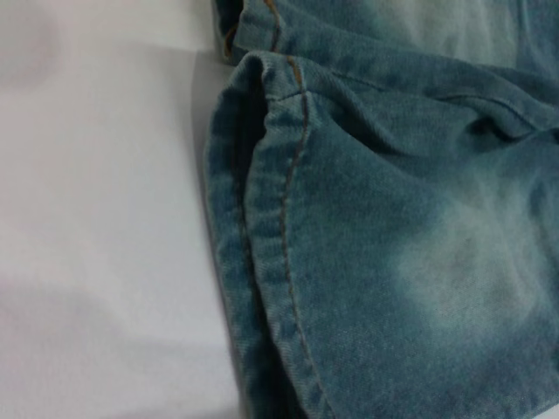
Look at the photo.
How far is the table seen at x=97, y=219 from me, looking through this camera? 0.157 metres
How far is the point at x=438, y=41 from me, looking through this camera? 0.303 metres
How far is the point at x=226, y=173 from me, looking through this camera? 0.178 metres
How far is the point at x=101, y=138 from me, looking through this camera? 0.161 metres
